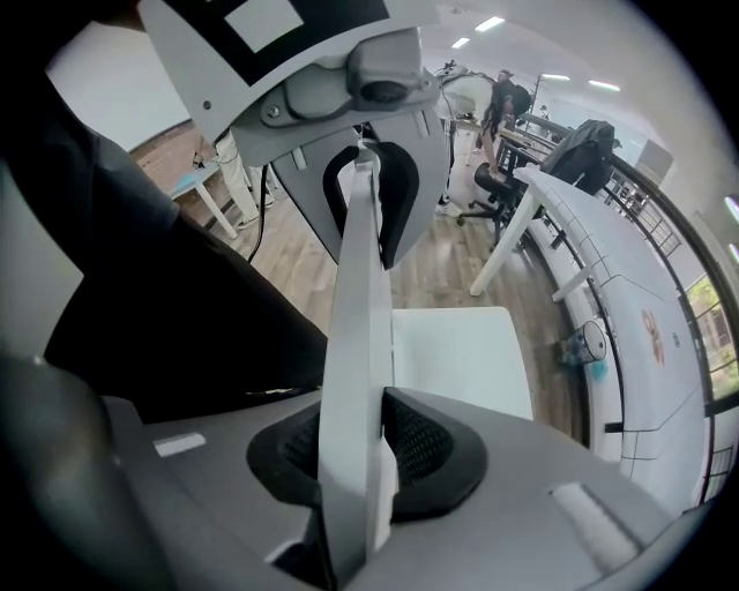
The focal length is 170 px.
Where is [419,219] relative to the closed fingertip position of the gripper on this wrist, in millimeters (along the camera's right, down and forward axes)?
(42, -108, 5)

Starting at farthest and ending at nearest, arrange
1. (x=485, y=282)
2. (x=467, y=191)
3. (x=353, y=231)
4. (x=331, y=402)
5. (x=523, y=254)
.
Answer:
1. (x=467, y=191)
2. (x=523, y=254)
3. (x=485, y=282)
4. (x=353, y=231)
5. (x=331, y=402)

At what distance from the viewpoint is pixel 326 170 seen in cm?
8.2

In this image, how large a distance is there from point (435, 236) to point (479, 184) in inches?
20.22

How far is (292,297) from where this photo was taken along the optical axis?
104.2cm

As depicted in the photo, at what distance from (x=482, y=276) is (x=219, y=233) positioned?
2414mm

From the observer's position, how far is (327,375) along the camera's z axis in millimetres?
68

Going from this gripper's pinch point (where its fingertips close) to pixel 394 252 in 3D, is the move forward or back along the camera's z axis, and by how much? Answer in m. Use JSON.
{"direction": "forward", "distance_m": 0.022}

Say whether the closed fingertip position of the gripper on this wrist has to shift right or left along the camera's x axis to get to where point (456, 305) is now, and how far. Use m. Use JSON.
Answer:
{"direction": "right", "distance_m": 0.505}

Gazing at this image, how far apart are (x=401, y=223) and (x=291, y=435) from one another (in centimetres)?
12.8

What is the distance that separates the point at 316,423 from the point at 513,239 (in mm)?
850

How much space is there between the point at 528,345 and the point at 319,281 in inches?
51.83

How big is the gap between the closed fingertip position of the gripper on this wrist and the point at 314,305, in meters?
0.952

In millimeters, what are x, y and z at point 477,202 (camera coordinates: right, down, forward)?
(998, -893, 1343)

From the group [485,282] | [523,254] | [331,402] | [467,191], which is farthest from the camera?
[467,191]

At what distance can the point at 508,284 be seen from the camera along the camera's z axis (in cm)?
97.0

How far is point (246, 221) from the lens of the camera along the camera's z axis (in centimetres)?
155.0

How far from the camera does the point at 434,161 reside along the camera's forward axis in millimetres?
82

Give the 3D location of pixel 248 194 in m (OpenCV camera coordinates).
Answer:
(-1.224, -1.061, 1.405)

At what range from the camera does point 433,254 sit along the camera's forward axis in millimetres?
1147

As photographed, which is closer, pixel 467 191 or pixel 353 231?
pixel 353 231

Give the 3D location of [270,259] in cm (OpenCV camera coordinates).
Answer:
(-76.6, -30.9, 123.1)

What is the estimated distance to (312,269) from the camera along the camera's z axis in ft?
3.744

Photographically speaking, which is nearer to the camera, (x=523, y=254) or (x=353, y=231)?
(x=353, y=231)

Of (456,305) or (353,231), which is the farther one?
(456,305)

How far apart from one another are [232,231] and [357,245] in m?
1.997

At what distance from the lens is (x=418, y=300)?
3.205 ft
